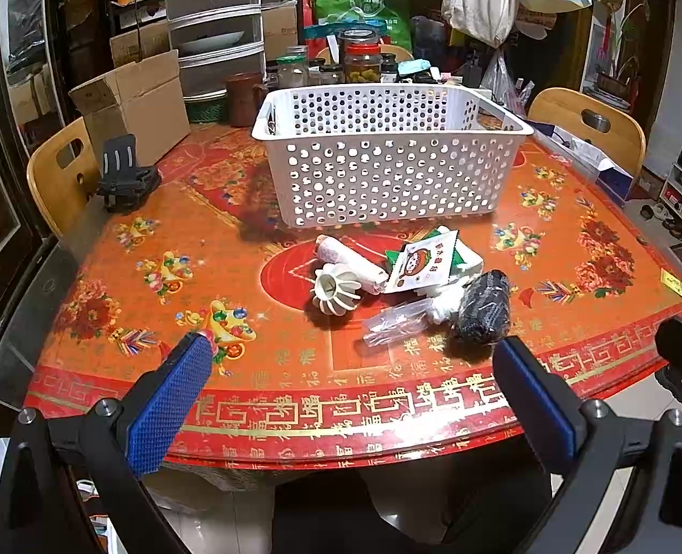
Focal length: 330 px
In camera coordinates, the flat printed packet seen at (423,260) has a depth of 29.4 centimetres.
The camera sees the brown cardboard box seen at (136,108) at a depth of 43.9 centimetres.
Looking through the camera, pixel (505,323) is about 23.8 centimetres away.
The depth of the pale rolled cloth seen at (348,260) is 29.7 centimetres.
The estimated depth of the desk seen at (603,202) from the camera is 42.1 centimetres.
